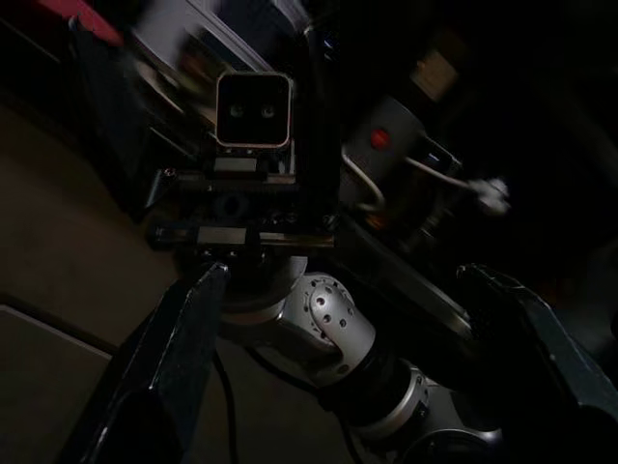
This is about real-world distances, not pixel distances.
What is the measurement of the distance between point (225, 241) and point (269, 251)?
0.067 ft

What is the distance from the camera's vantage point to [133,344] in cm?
7.2

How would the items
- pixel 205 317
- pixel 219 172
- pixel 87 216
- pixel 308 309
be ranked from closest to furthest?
pixel 205 317
pixel 219 172
pixel 308 309
pixel 87 216

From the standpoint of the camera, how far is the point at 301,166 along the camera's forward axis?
0.554ft

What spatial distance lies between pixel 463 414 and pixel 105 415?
0.274m

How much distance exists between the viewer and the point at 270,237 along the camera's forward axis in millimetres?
173

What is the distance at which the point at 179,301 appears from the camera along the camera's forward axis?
0.082m

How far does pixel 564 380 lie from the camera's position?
0.066m

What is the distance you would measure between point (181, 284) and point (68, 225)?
15.16 inches

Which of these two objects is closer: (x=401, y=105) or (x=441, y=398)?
(x=441, y=398)

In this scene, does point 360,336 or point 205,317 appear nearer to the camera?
point 205,317

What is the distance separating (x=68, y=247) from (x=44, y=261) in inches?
1.12

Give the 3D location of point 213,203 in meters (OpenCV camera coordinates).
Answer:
(-0.045, -0.013, 0.181)

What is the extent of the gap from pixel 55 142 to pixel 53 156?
0.044ft

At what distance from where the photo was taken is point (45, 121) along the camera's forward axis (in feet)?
1.198

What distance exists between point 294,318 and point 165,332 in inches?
7.22

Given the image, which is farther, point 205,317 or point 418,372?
point 418,372

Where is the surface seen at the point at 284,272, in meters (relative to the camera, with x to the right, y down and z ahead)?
(-0.014, 0.022, 0.210)

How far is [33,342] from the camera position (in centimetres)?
44.1

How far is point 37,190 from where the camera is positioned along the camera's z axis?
0.386 metres

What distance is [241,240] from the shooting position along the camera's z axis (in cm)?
17.2

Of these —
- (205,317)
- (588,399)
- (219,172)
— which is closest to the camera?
(588,399)

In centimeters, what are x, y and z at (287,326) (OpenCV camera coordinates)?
(-1.5, 6.1, 25.1)
